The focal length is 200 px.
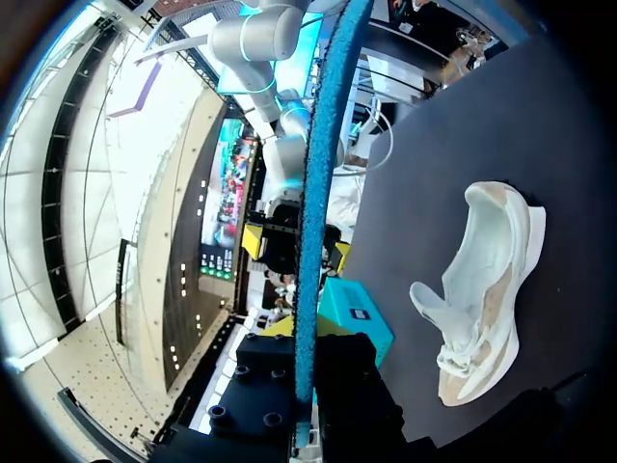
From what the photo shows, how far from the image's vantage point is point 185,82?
3.311 m

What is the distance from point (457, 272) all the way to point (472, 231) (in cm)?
5.5

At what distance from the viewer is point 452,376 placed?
150 millimetres

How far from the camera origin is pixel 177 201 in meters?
4.668

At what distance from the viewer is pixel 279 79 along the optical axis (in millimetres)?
1089

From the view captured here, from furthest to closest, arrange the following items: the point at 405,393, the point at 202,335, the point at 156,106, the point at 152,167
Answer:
the point at 202,335, the point at 152,167, the point at 156,106, the point at 405,393

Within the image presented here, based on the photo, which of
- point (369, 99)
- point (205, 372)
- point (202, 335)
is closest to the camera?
point (369, 99)

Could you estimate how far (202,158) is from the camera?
511.1cm

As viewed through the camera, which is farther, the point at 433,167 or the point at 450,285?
the point at 433,167

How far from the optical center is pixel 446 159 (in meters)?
0.346

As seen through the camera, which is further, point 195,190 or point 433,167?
point 195,190

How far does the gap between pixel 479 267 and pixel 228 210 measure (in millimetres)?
6285

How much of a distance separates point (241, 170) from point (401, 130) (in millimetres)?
5791

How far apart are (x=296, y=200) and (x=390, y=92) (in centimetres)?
191.6

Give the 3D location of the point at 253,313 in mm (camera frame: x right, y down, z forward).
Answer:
(-1886, 2732, 6665)

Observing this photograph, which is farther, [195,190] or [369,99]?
[195,190]

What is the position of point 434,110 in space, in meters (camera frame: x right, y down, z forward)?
(0.339, -0.335, 0.385)

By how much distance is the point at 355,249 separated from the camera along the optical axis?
0.940 metres

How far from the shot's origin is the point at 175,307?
15.859 feet

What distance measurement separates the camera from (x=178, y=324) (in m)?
4.923

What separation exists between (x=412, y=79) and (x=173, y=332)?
7.357 metres

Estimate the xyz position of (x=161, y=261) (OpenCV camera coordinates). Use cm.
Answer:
(-376.2, 65.9, 429.3)

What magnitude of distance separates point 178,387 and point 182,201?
5.790m
